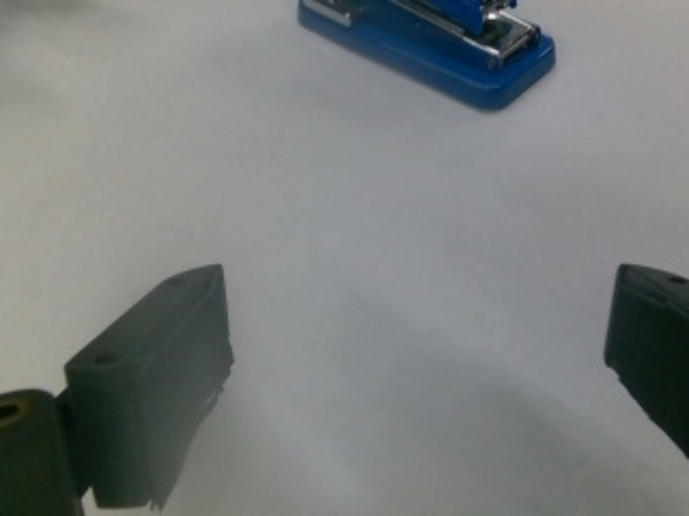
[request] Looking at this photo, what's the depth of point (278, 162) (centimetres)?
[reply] roughly 19.5 cm
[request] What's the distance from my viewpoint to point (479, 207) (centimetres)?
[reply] roughly 16.5 cm
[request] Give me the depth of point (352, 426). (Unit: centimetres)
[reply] roughly 13.2 cm
